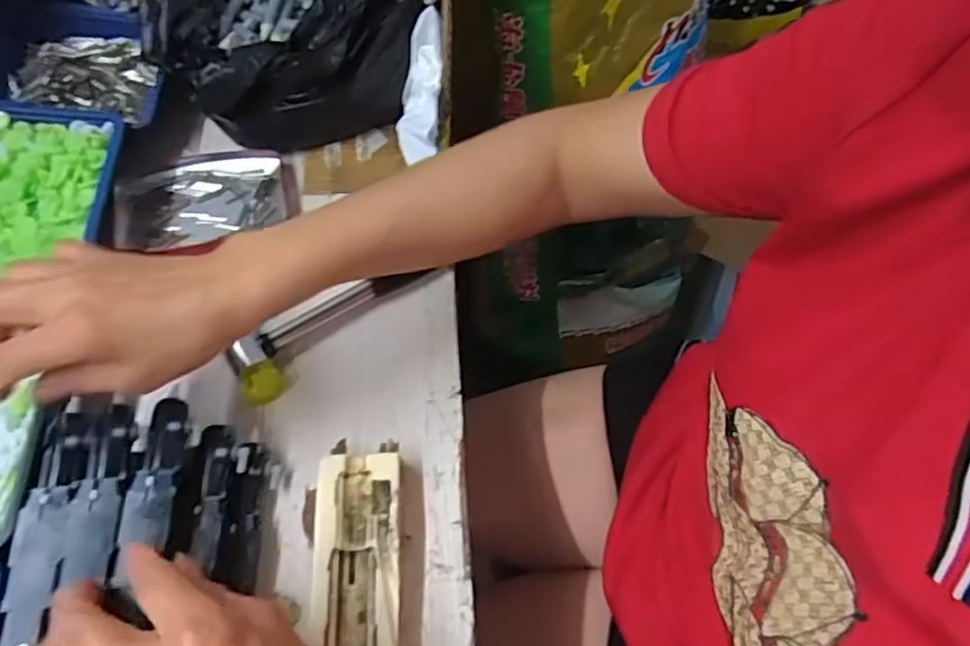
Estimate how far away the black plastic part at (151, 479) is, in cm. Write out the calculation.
Edge pixels: (160, 400), (122, 583)
Physical span ≈ 9.4 cm
Apparent span = √((160 − 122)² + (583 − 400)²) = 187 px
Focal length ≈ 680 px
Distance from the camera = focal length × physical span / apparent span = 680 × 9.4 / 187 = 34.2 cm
